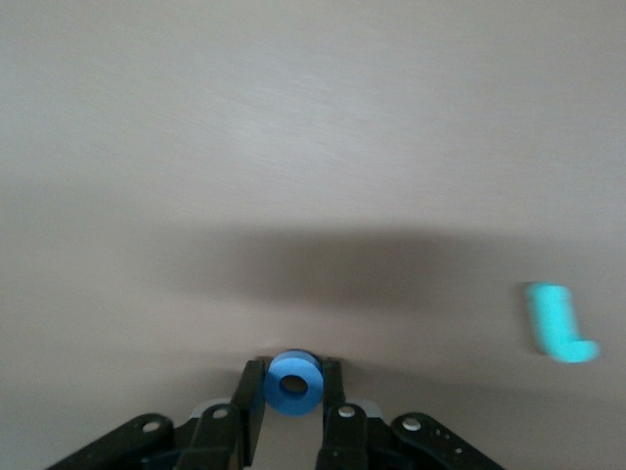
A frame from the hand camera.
Input: What's the range from the camera to pixel 386,212 in cm?
Output: Pixel 386,212 sits about 15.1 cm away.
Input: Work out how far pixel 229,153 is from the camera's viewpoint. Measure in cm.
Output: 15.3 cm from the camera.
Input: depth of pixel 602,417 relative to pixel 111,455, how much more
Measure in cm.
Output: Something like 5.8 cm.
Input: Quick one: depth of pixel 152,84 in cm?
Output: 15.2 cm or so.
